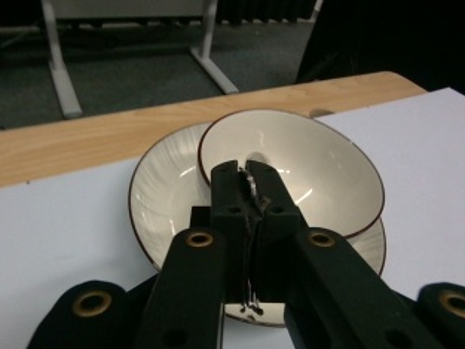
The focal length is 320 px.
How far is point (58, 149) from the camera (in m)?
0.304
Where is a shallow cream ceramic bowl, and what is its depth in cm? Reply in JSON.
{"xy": [330, 175], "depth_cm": 22.4}
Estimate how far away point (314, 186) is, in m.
0.230
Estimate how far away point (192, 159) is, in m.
0.272
